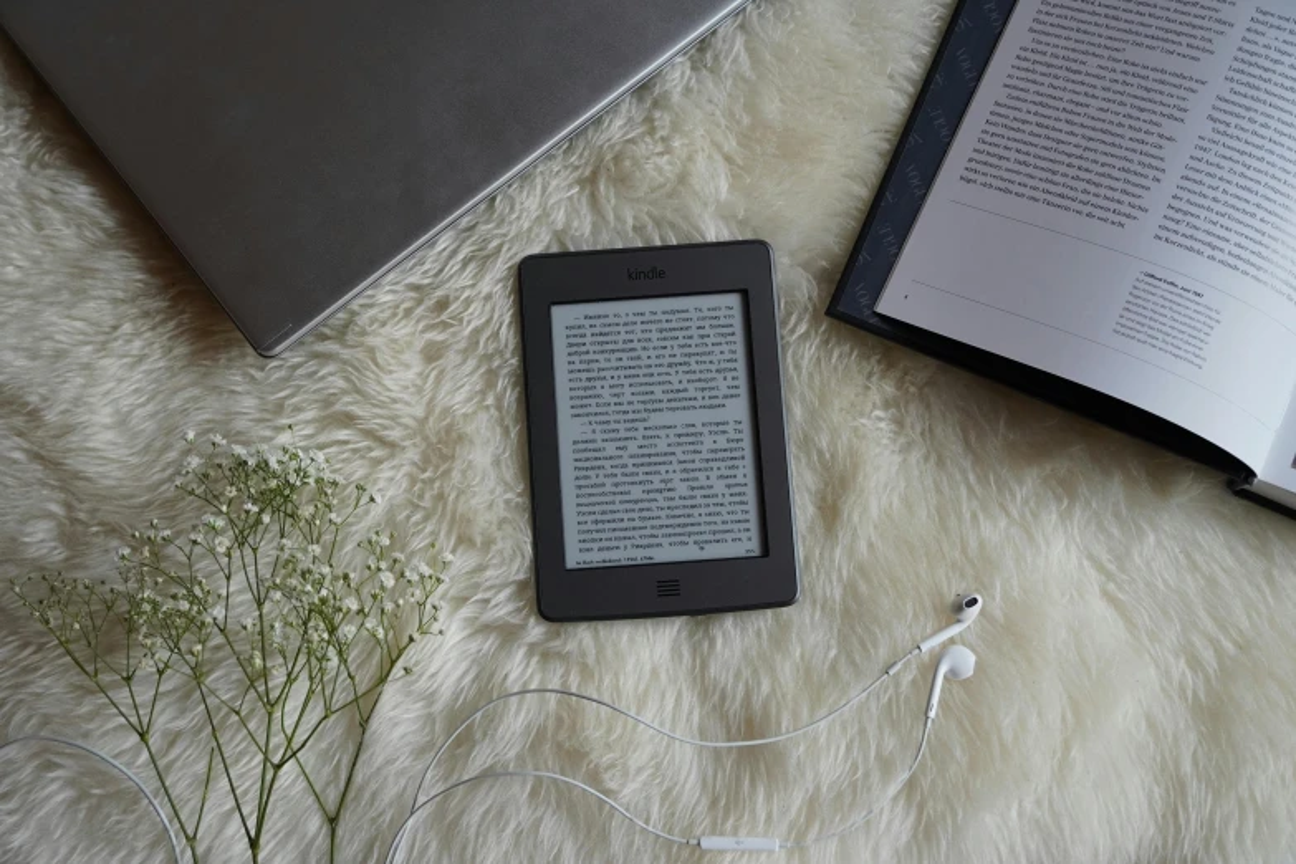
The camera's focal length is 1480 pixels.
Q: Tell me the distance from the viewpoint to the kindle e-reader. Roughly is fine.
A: 0.70 meters
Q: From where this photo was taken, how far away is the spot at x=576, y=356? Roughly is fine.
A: 0.71 meters
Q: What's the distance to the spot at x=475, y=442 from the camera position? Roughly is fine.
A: 0.70 meters
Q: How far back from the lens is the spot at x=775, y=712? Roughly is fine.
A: 0.68 meters
